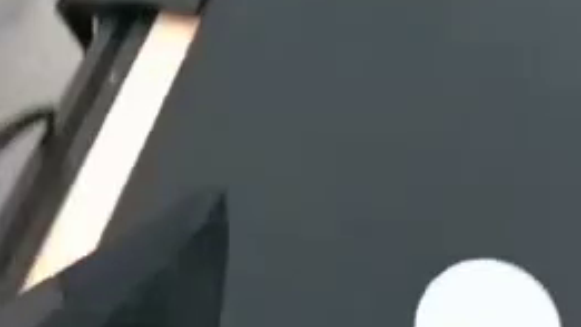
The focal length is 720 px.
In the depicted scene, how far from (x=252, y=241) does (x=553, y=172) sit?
9.2 cm

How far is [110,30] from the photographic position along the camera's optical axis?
0.271 meters

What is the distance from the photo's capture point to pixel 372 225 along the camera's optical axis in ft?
0.705

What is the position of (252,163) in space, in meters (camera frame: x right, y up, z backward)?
(-0.012, 0.001, -0.231)

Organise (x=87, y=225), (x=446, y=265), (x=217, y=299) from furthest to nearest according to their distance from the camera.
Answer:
(x=87, y=225) → (x=446, y=265) → (x=217, y=299)

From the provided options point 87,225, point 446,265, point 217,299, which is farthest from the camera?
point 87,225

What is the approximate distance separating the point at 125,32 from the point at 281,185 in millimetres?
94

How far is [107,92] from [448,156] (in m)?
0.120

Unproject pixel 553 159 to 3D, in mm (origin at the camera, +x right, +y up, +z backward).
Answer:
(80, 1, -216)

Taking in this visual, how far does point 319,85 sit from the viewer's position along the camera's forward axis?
9.51 inches

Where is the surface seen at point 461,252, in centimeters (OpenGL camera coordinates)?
(4.9, -2.5, -20.7)

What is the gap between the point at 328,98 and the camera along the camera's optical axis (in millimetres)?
239

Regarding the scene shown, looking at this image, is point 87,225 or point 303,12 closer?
point 87,225

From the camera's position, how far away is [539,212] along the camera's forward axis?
0.685ft

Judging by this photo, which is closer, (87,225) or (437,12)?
(87,225)

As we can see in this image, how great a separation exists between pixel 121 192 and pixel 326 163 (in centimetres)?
6.5

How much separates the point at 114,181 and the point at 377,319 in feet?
0.310

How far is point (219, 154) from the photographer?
23.4cm

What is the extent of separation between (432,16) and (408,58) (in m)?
0.020

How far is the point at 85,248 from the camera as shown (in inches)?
8.88

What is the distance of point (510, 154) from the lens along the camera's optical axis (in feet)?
0.718

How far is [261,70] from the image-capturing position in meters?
0.248
